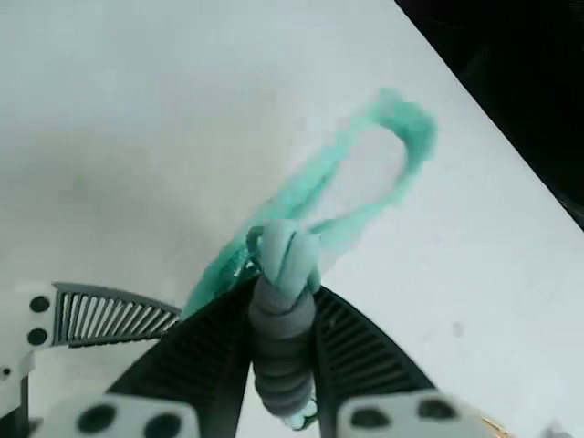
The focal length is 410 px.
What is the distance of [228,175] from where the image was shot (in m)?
0.355

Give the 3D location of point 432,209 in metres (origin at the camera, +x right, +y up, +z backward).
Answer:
(0.123, 0.009, -0.388)

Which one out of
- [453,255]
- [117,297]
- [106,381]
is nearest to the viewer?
[117,297]

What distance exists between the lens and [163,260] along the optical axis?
325mm

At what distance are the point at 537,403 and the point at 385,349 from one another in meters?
0.351

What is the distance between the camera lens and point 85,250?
31.5 cm

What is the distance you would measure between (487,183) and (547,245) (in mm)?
83

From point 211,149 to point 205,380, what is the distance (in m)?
0.295

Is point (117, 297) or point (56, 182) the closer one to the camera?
point (117, 297)

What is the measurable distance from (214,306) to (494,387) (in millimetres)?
330

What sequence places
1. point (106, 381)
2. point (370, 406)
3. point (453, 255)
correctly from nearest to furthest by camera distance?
point (370, 406)
point (106, 381)
point (453, 255)

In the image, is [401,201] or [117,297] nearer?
[117,297]

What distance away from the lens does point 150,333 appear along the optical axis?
0.156 meters

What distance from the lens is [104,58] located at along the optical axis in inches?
14.20

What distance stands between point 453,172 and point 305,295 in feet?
1.102

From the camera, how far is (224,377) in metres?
0.087

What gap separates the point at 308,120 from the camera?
38.6 cm

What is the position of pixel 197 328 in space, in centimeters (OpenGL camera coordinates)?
(-2.6, -2.7, -10.4)

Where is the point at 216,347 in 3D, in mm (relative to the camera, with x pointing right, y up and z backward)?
(-20, -30, -96)

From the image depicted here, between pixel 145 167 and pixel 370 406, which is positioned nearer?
pixel 370 406

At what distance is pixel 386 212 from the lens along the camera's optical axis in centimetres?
37.8

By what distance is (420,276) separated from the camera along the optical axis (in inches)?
14.47

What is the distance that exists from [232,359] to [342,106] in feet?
1.114
